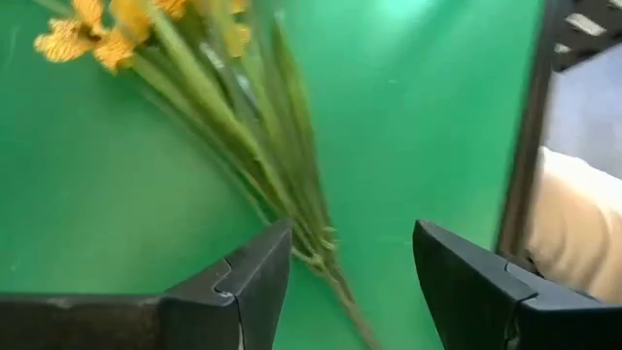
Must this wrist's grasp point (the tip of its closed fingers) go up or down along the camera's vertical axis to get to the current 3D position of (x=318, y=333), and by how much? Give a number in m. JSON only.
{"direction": "down", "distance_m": 0.058}

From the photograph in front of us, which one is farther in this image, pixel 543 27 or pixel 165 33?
pixel 543 27

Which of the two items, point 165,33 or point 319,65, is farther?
point 319,65

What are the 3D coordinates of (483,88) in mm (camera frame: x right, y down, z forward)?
(119, -62, 219)

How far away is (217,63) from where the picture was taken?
0.151m

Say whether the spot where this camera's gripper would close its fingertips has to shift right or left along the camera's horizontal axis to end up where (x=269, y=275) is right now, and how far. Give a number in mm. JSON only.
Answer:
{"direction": "left", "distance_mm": 21}

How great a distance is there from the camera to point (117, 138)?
0.457ft

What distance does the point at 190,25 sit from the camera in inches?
5.96

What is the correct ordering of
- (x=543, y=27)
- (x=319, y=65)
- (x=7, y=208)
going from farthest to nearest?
(x=543, y=27)
(x=319, y=65)
(x=7, y=208)

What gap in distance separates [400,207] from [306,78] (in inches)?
3.52

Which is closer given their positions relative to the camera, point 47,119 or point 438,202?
point 47,119

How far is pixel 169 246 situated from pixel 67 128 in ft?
0.220

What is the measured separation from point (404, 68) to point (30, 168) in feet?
0.660

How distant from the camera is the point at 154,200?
0.462 ft

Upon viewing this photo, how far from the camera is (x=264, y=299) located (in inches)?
2.85

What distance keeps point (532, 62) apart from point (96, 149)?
28.8 centimetres

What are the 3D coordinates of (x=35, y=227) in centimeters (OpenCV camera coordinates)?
(-11.3, 2.0, 12.7)

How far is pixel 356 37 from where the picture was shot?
7.59 inches

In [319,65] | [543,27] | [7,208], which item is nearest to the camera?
[7,208]

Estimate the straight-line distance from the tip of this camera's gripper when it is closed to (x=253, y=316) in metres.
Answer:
0.052

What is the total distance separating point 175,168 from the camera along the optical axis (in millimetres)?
144

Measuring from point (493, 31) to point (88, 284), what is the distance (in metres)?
0.294

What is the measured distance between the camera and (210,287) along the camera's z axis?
6.0 cm

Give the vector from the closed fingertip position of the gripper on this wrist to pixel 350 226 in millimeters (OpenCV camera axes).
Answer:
(9, 6, 56)

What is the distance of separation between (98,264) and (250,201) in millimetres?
68

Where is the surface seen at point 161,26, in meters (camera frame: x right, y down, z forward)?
(-0.069, -0.068, 0.141)

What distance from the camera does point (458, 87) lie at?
212 millimetres
